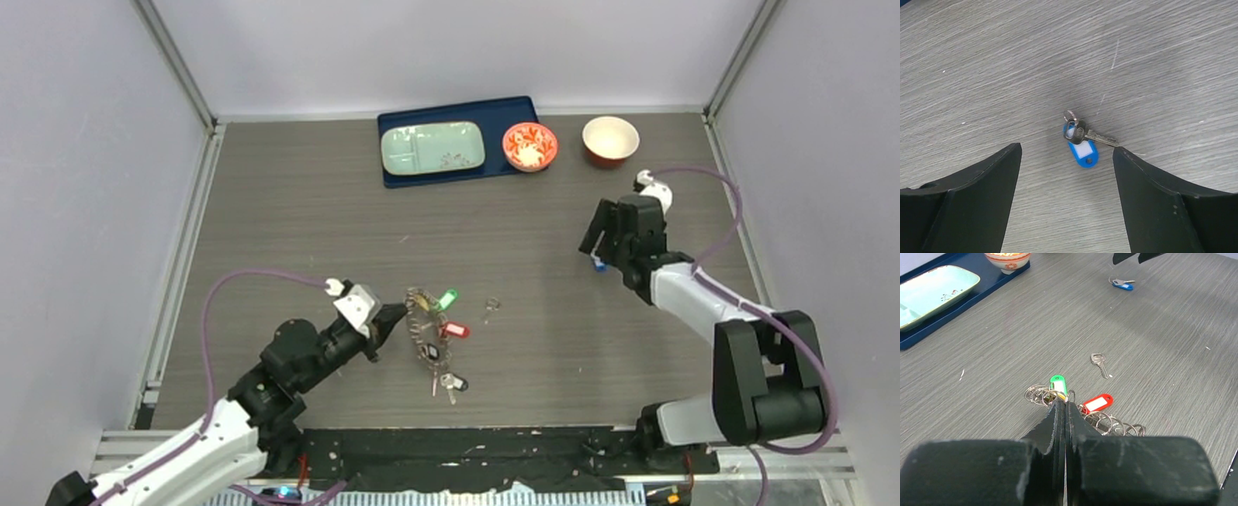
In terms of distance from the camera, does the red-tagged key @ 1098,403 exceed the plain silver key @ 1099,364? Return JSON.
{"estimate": false}
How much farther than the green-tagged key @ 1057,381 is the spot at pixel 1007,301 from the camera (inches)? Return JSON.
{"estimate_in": 5.1}
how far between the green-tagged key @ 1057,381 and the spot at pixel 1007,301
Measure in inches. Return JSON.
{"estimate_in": 9.5}
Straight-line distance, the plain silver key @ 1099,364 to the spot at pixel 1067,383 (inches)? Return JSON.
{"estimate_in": 2.5}
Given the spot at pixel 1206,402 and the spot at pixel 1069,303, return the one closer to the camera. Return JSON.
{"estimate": "spot at pixel 1206,402"}
